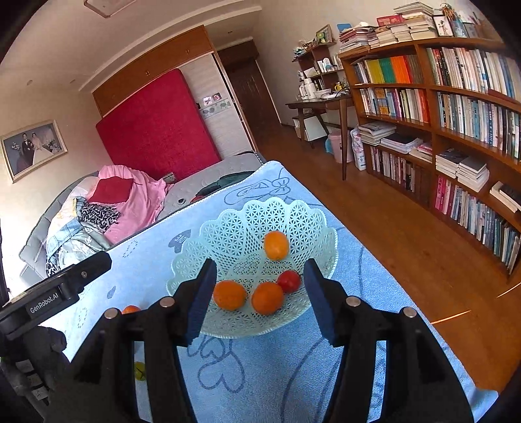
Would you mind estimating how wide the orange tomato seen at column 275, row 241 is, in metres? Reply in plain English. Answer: Something like 0.034 m.
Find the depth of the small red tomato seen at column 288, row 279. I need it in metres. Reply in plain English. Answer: About 0.215 m from the camera.
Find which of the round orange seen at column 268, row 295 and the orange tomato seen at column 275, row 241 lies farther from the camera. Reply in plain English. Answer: That's the orange tomato.
